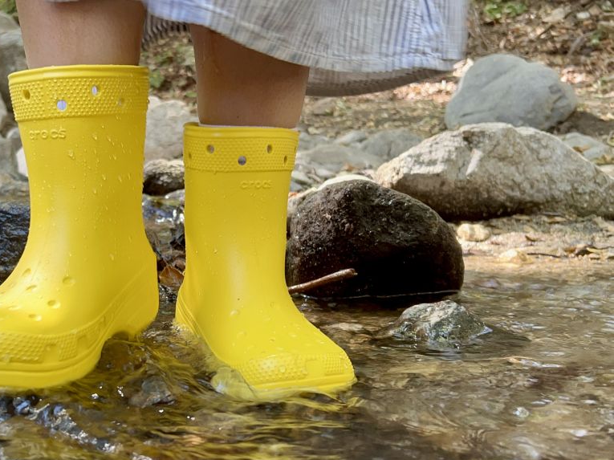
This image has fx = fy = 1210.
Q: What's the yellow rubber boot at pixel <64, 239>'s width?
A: 91 millimetres
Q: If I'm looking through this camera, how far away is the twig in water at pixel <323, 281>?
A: 1139 millimetres
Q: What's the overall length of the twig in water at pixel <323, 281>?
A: 66 millimetres
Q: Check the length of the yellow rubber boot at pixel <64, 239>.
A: 232 millimetres
